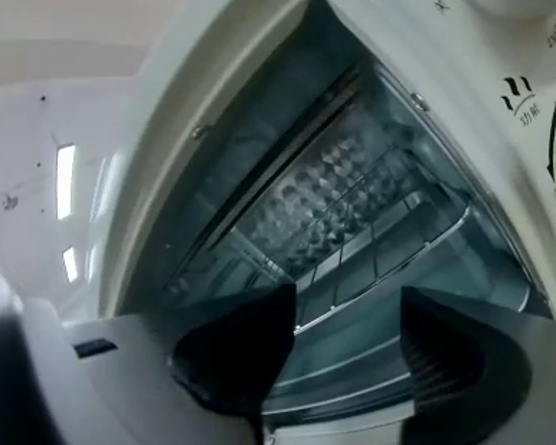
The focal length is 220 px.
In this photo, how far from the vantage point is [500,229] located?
2.25 inches

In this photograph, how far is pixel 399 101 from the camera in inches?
2.21

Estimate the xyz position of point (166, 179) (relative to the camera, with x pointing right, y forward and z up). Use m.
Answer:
(-0.043, 0.083, 0.015)

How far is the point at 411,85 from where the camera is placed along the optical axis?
4.2 cm

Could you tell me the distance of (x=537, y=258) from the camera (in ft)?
0.146

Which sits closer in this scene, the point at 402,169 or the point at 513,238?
the point at 513,238

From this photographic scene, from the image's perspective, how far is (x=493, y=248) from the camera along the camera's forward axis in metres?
0.092

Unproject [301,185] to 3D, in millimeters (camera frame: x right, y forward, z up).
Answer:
(34, 326, 56)

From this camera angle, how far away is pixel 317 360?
0.686 ft

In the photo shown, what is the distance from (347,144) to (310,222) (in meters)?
0.138

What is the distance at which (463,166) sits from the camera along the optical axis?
0.166 ft

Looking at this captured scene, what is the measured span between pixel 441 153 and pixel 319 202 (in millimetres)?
271

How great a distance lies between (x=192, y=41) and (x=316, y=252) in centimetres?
35.1

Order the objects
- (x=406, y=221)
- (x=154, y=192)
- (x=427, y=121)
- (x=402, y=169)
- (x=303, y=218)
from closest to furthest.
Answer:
(x=427, y=121) → (x=154, y=192) → (x=406, y=221) → (x=402, y=169) → (x=303, y=218)

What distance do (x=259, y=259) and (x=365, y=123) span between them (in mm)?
291

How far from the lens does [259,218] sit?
377 millimetres

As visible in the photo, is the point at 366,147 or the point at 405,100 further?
the point at 366,147

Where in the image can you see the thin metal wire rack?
[372, 234]
